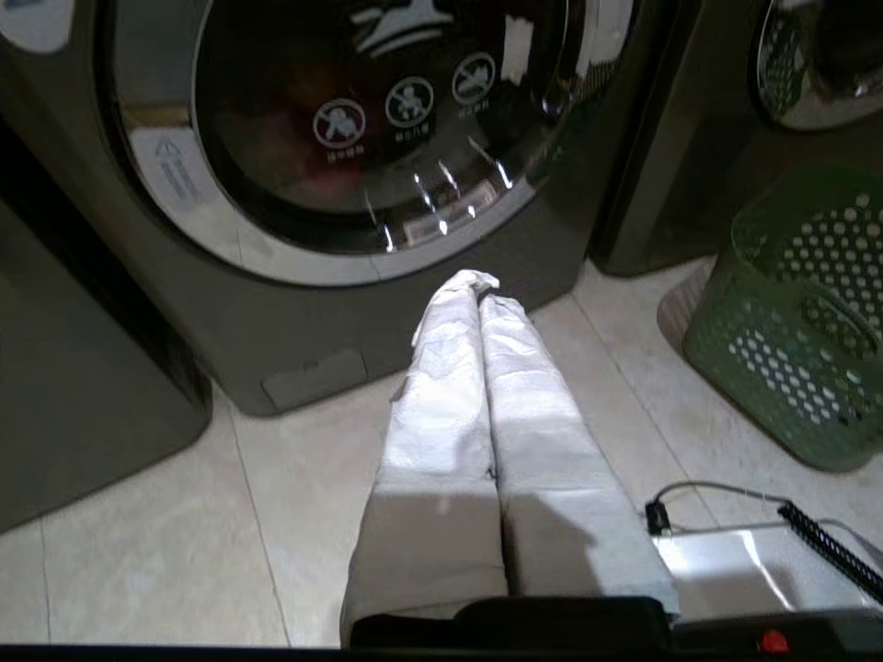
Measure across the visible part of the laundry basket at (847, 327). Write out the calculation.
Actual size ≈ 44.9 cm
Edges: (847, 170), (847, 470)
Apparent size = 470 − 170 = 300 px
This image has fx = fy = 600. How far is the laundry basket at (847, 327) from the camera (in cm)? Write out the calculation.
Distance = focal length × actual size ÷ apparent size = 600 × 44.9 ÷ 300 = 89.8 cm
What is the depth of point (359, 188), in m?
0.675
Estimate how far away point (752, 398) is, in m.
0.957
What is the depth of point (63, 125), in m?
0.454
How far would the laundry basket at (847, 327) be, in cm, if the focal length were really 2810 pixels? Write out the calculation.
Distance = focal length × actual size ÷ apparent size = 2810 × 44.9 ÷ 300 = 420.6 cm
